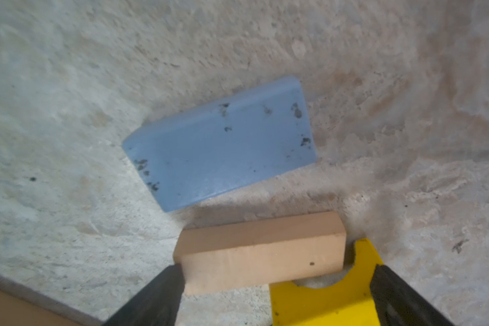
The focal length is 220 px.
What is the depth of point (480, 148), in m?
0.110
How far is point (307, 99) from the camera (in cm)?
8.8
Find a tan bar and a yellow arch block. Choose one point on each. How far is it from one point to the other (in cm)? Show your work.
Tan bar: pixel (260, 253), depth ≈ 9.9 cm
Yellow arch block: pixel (329, 305), depth ≈ 10.0 cm
Offset across the image ≈ 3.8 cm
Depth offset = 10.0 - 9.9 = 0.1 cm
Straight-line distance = sqrt(offset across the image^2 + depth offset^2) = sqrt(3.8^2 + 0.1^2) = 3.8 cm
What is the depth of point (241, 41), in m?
0.077
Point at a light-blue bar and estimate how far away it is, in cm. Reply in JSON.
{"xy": [218, 143], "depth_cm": 7.5}
